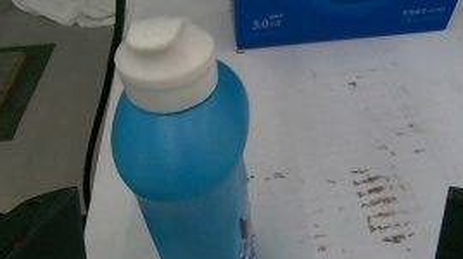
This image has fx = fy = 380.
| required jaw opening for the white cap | 1.2 inches. |
